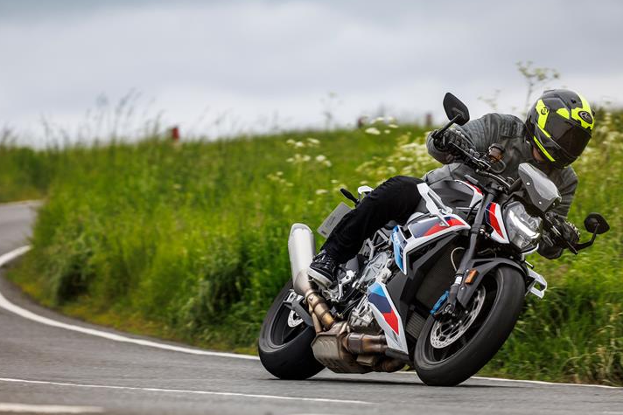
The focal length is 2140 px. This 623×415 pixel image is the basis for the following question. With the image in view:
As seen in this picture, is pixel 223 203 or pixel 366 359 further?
pixel 223 203

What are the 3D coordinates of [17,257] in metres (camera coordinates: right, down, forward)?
(-4.32, 0.73, 31.53)

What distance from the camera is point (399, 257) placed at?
13.0m

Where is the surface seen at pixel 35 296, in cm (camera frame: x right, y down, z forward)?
(-344, 111, 2668)

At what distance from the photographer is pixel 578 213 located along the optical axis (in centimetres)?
1925

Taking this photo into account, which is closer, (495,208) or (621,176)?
(495,208)

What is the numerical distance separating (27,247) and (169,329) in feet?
38.2

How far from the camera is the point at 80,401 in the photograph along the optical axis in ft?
31.7

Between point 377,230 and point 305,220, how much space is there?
7858 millimetres

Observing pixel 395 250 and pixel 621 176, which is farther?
pixel 621 176

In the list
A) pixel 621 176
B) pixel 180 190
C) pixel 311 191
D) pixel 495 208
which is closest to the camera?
pixel 495 208

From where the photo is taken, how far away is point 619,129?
22878mm

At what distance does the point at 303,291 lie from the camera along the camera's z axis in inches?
548

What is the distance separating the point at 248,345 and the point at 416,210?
6.97 metres

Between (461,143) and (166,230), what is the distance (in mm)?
12473

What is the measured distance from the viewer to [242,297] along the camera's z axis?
2064cm

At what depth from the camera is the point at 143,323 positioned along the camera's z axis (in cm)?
2306

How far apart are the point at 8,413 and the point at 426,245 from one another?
15.4 ft

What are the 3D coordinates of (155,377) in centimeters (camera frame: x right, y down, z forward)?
(-100, 109, 1375)

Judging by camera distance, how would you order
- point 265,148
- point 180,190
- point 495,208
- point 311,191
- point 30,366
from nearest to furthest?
point 495,208
point 30,366
point 311,191
point 180,190
point 265,148

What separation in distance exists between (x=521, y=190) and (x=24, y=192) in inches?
1443

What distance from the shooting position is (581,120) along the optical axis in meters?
12.9

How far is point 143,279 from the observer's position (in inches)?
940
